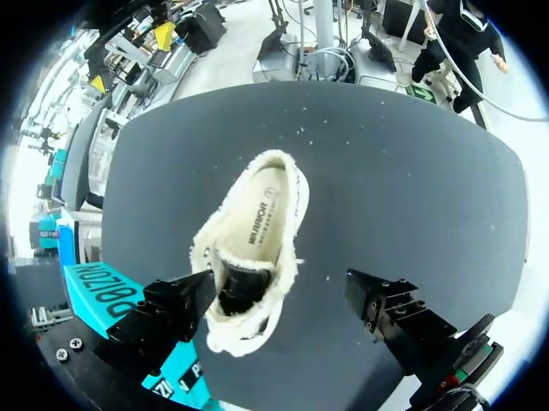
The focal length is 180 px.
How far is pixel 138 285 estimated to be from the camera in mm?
274

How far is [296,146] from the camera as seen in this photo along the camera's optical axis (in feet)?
0.763

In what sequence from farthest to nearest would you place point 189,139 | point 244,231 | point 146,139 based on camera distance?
point 146,139, point 189,139, point 244,231

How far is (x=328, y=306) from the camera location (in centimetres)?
20.8

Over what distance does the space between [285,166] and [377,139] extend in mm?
140

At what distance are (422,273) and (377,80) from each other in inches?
36.58

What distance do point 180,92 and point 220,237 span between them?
6.055 feet

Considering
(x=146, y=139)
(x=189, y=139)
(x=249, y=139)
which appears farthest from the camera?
(x=146, y=139)

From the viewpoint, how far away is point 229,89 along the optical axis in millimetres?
269

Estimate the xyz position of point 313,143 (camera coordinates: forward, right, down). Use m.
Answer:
(0.228, 0.045, -0.090)

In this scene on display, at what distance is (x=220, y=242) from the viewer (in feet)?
0.519

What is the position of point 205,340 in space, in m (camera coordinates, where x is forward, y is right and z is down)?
(0.243, -0.133, 0.231)

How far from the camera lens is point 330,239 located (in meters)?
0.215

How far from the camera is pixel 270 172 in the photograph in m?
0.204

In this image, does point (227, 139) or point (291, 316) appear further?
point (227, 139)

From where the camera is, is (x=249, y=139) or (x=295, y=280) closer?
(x=295, y=280)

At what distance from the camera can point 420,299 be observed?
178 millimetres

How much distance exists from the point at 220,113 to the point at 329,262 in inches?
11.35

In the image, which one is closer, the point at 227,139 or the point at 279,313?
the point at 279,313

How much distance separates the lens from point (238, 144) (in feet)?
0.826

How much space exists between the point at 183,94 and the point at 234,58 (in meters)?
0.582

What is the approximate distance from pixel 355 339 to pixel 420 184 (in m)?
0.236

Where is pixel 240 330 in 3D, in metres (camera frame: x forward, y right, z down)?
(0.150, -0.039, 0.119)
